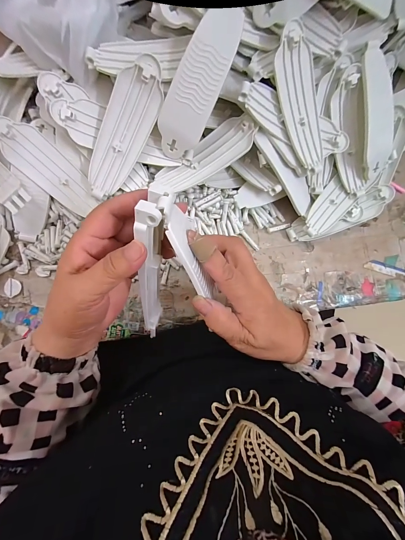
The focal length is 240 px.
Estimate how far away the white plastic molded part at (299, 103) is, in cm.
30.4
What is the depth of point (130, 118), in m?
0.28
